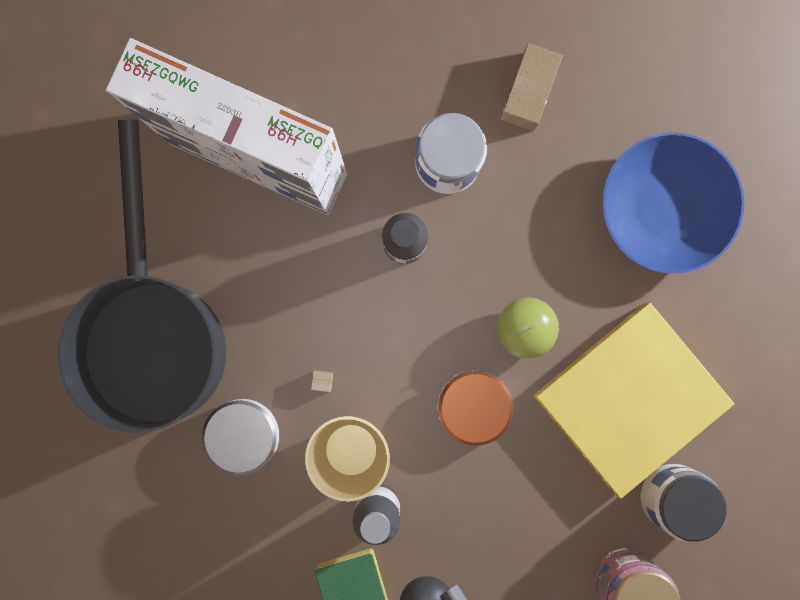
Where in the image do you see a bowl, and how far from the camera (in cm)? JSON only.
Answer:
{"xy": [673, 202], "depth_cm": 129.6}

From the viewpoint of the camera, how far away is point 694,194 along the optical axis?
1.296 meters

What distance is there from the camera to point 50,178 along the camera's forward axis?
130.1 centimetres

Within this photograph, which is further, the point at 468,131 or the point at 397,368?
the point at 397,368

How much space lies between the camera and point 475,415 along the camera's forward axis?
1257 mm

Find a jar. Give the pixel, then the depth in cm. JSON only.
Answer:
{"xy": [450, 153], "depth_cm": 118.8}

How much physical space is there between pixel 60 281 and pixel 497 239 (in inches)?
20.15

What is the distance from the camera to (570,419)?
4.130 ft

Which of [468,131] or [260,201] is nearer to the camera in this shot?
[468,131]

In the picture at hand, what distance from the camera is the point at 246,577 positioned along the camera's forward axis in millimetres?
1286

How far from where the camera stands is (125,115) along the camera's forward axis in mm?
1304

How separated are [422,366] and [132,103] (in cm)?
46.2

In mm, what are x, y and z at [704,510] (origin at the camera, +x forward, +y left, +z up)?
(1192, -326, -225)

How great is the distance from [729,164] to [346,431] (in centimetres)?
53.1

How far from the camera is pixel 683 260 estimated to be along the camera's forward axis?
1273mm

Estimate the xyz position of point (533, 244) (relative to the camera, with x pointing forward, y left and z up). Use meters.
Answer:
(1.299, -0.156, 0.065)

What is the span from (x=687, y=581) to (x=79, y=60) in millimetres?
932

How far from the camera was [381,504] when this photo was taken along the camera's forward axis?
116.9 cm
